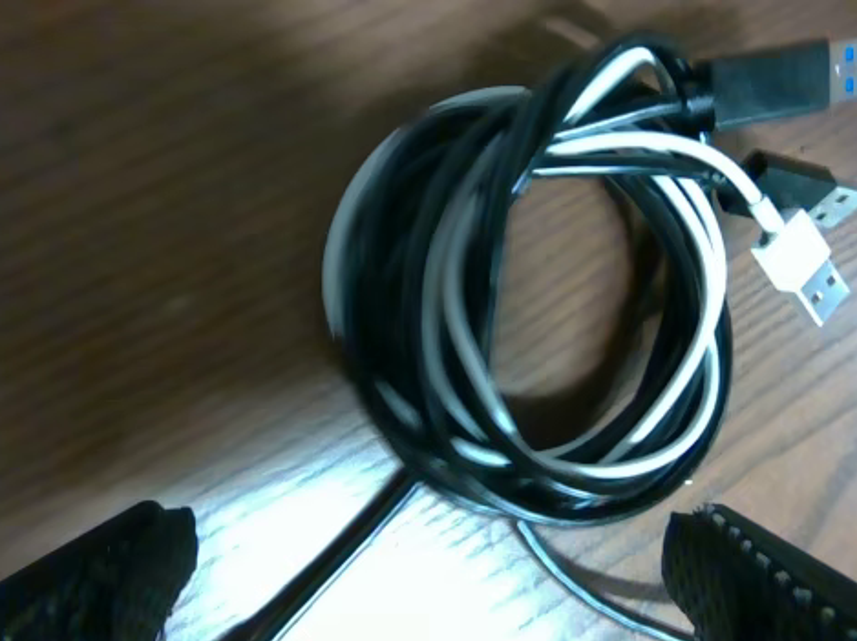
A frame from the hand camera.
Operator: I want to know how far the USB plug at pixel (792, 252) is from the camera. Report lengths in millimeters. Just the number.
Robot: 131
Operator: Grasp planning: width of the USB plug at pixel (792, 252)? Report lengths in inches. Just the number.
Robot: 0.5
